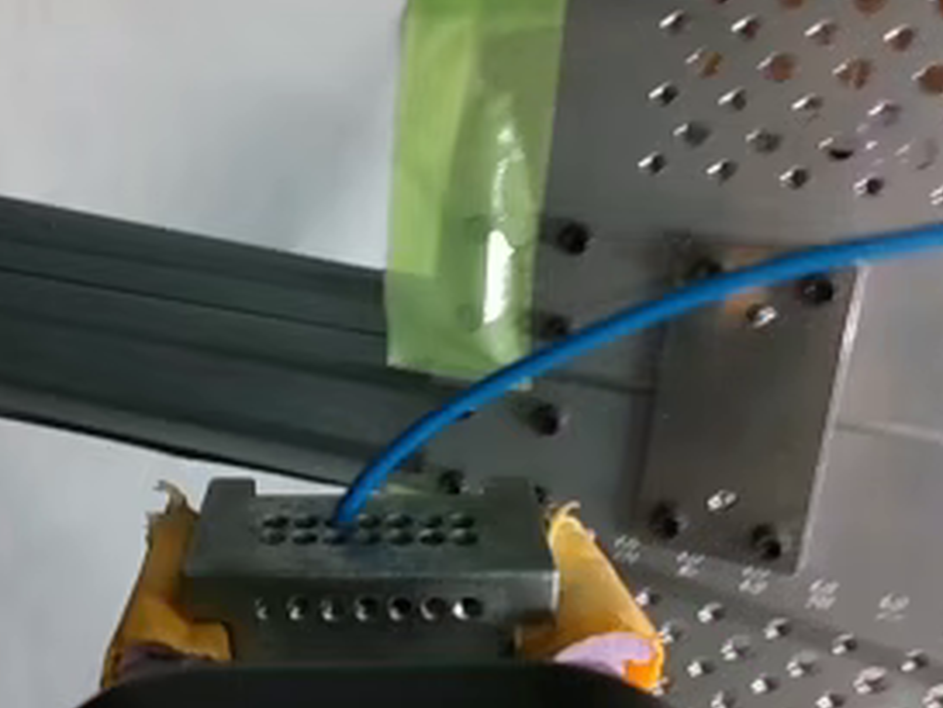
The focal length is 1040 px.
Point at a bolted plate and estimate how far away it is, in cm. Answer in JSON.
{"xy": [754, 419], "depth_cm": 31.6}
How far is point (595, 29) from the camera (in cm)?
31.1
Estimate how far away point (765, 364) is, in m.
0.311
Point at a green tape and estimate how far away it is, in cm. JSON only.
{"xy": [468, 177], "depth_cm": 33.2}
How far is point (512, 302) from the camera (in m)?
0.337
